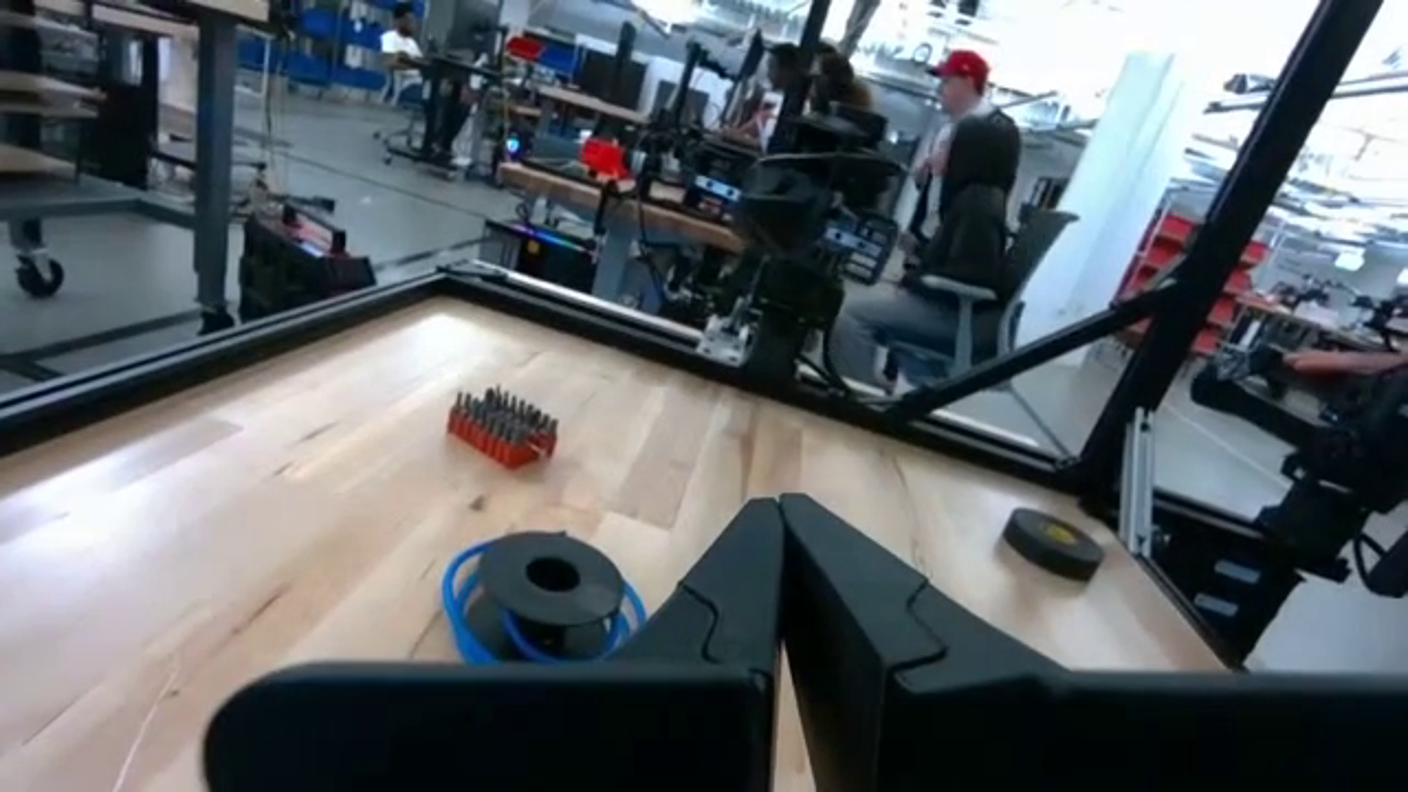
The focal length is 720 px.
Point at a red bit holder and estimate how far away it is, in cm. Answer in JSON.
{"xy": [500, 425], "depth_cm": 47.3}
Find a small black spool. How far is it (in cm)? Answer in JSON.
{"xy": [551, 581], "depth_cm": 33.6}
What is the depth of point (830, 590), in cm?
7.5
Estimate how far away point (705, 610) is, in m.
0.07
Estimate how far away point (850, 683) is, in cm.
7.0
